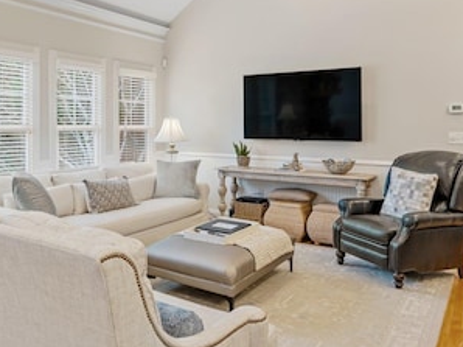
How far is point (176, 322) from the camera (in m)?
1.598
